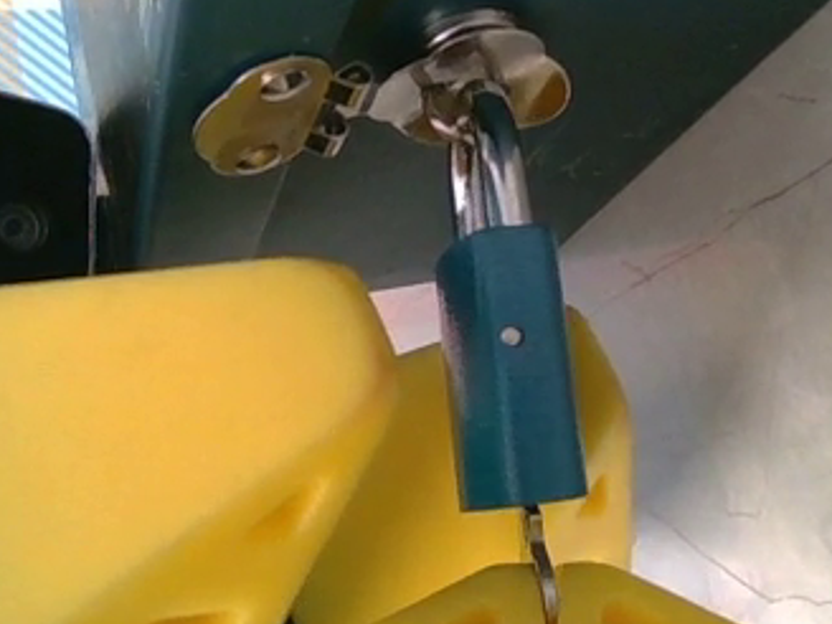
Question: Could you tell me how long the padlock is in the real world? In cm, please. Number only.
Answer: 3.9

Question: Tell me how far into the scene the padlock sits, measured from the camera. In cm, please. Number only.
Answer: 8.3

